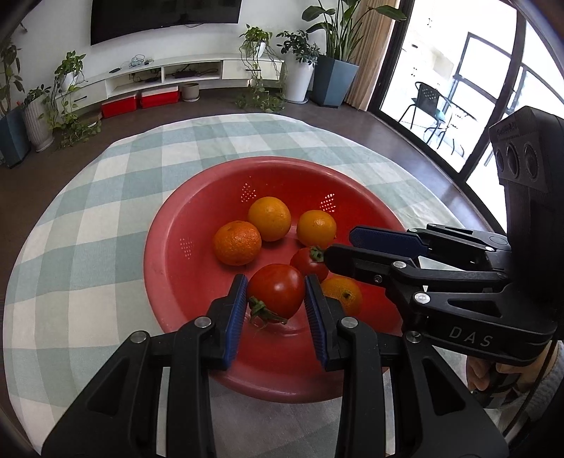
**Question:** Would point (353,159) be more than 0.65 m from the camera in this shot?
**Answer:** No

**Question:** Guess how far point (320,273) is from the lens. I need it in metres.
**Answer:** Roughly 0.162 m.

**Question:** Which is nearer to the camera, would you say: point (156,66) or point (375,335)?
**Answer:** The closer one is point (375,335).

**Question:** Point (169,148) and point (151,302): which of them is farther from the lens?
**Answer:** Point (169,148) is farther.

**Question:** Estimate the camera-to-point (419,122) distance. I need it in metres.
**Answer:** Depth: 1.949 m.

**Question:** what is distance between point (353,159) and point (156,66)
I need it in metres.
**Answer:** About 1.758 m.

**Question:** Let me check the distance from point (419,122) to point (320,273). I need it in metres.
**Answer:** Just about 2.758 m.

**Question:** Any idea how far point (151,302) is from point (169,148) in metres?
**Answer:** Roughly 0.262 m in a straight line.

